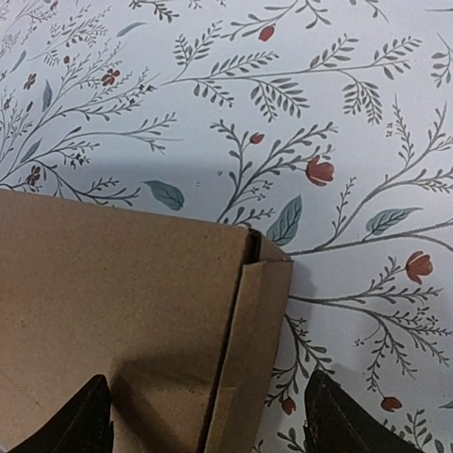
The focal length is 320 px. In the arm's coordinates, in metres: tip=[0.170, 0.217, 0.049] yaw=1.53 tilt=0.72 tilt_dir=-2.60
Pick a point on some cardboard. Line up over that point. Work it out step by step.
Cardboard: pixel (73, 290)
Going straight down, the gripper lands at: (206, 390)
Error right in the image ≈ -0.048 m
Error up in the image ≈ 0.032 m
Image right, in the arm's axes = (cos(yaw), sin(yaw)) = (cos(1.53), sin(1.53)) = (0.041, 0.999)
Image up, in the arm's axes = (-sin(yaw), cos(yaw)) = (-0.999, 0.041)
Move = error right × image right + error up × image up = -0.048 × (0.041, 0.999) + 0.032 × (-0.999, 0.041) = (-0.034, -0.047) m
Target = tip + move = (0.170, 0.217) + (-0.034, -0.047) = (0.136, 0.170) m
Distance to move = √((-0.034)² + (-0.047)²) = 0.058 m
Already lined up (within 0.02 m)? 0.058 ≥ 0.02, so no
